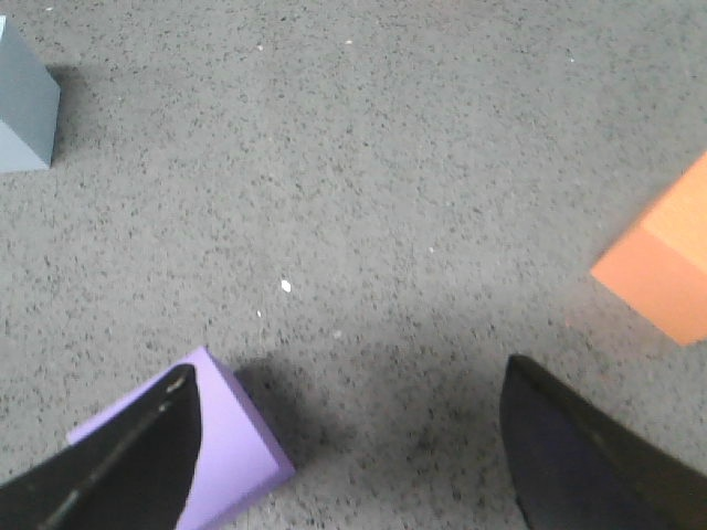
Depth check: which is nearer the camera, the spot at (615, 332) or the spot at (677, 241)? The spot at (677, 241).
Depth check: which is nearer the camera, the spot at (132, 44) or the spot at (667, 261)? The spot at (667, 261).
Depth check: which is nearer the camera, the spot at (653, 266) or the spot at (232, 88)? The spot at (653, 266).
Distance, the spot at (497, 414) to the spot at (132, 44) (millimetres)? 322 millimetres.
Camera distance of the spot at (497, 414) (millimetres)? 273 millimetres.
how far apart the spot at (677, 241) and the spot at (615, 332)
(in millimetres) 67 millimetres.
